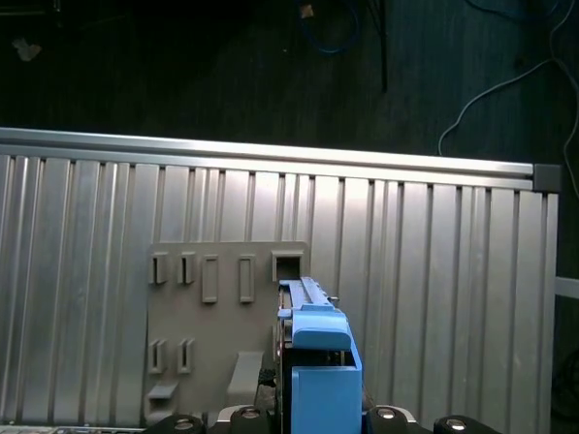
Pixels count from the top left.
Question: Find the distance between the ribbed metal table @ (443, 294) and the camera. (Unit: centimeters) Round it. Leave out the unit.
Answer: 51

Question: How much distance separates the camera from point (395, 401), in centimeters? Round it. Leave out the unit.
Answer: 50

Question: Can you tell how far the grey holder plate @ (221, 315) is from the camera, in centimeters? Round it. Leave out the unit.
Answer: 49

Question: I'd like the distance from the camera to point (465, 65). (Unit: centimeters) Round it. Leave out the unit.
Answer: 135

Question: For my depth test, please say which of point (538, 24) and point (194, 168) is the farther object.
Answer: point (538, 24)

